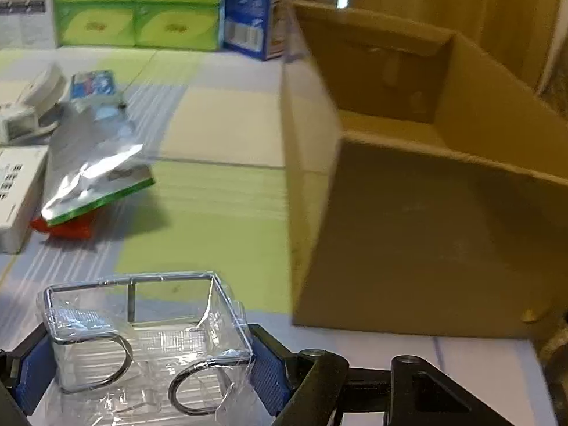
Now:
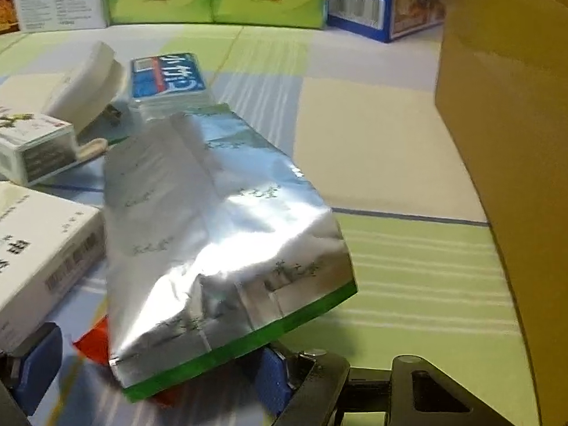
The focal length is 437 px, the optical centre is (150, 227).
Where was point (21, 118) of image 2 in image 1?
[4, 106]
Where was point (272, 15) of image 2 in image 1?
[179, 42]
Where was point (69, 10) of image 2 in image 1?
[30, 33]
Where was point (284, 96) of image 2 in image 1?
[171, 99]
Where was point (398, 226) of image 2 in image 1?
[220, 167]
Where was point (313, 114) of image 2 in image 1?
[186, 109]
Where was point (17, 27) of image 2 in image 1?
out of view
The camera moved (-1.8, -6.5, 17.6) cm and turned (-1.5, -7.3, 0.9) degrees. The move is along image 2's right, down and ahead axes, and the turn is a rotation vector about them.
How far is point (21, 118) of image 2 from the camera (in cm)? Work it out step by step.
Same point in image 1: (4, 106)
Lens distortion: too large to triangulate
Depth by eye ≈ 26.2 cm
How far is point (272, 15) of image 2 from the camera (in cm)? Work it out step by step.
Same point in image 1: (179, 42)
Lens distortion: too large to triangulate
Depth by eye ≈ 43.9 cm
